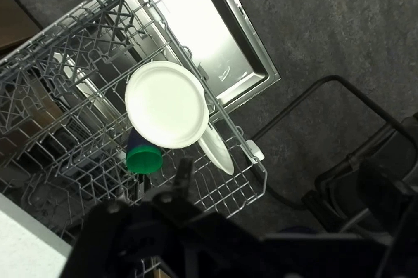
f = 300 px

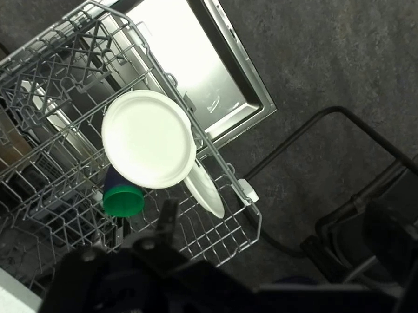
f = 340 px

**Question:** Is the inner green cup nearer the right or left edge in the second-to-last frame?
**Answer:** left

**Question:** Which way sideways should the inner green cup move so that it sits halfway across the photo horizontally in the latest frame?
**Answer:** right

